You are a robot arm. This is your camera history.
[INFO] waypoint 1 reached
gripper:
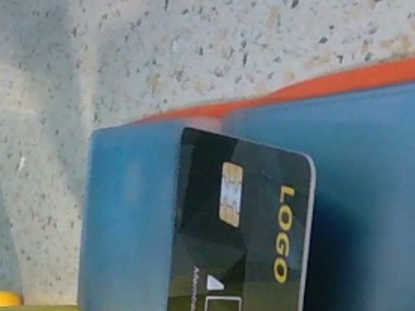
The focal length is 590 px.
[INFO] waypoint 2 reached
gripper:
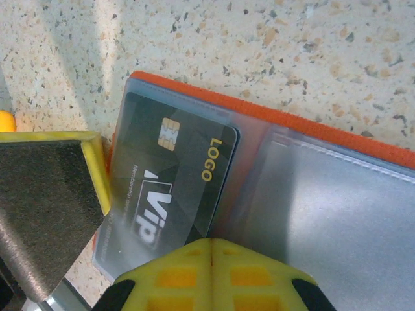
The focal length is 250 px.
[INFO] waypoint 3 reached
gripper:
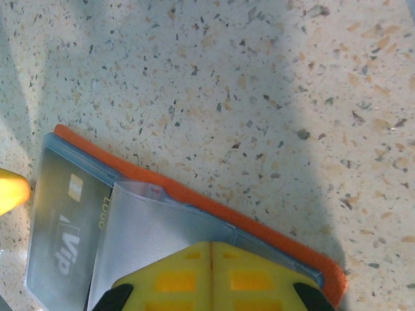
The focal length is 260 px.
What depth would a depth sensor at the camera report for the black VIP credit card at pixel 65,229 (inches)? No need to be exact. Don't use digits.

Five inches

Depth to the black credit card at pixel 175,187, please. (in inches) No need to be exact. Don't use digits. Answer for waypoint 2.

Four inches

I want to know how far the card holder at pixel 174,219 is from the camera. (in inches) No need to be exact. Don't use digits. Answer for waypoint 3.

Four inches

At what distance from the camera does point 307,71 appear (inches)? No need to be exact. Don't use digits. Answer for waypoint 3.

Three inches

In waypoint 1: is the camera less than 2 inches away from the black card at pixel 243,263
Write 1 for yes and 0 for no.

0

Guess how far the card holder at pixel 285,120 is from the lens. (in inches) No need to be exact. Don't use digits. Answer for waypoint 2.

Three inches

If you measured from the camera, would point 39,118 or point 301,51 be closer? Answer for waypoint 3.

Point 301,51

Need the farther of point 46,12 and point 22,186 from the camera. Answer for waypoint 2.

Point 46,12

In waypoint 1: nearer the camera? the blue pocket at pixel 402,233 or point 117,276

The blue pocket at pixel 402,233

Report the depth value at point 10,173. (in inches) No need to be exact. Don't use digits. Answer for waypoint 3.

Six inches

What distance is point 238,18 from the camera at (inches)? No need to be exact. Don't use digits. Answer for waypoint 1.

Six inches

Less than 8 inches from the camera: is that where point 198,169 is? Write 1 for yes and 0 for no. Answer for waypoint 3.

1

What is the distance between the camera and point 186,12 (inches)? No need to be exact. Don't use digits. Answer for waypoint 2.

Four inches

